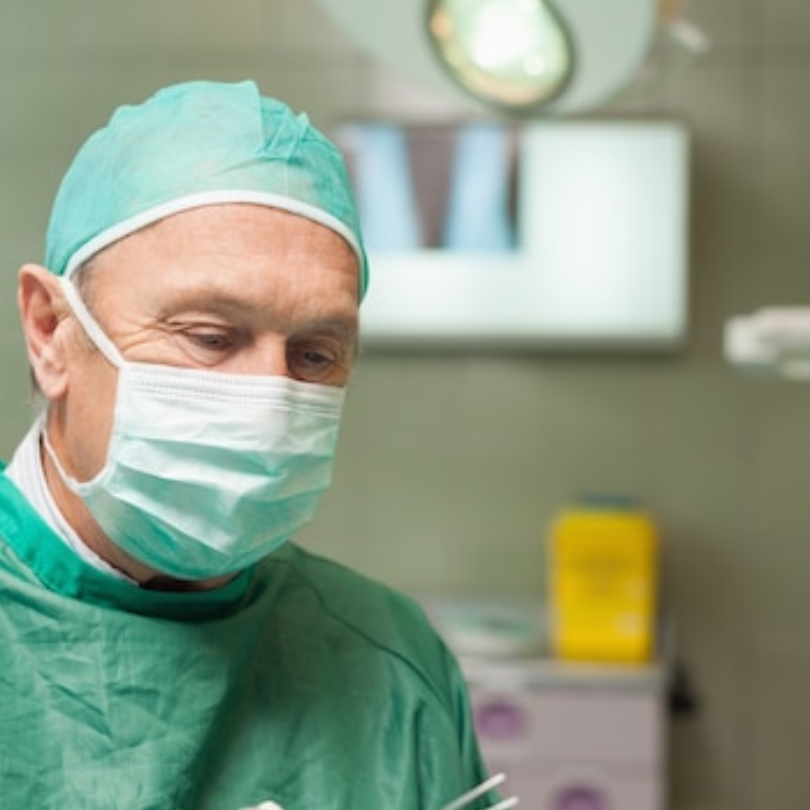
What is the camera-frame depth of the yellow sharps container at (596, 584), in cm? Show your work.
Edges: (605, 505), (606, 663)
True size across the line of sight ≈ 36.7 cm
Apparent size = √((606 − 605)² + (663 − 505)²) = 158 px
Focal length ≈ 1550 px
Depth = focal length × true size / apparent size = 1550 × 36.7 / 158 = 360.0 cm
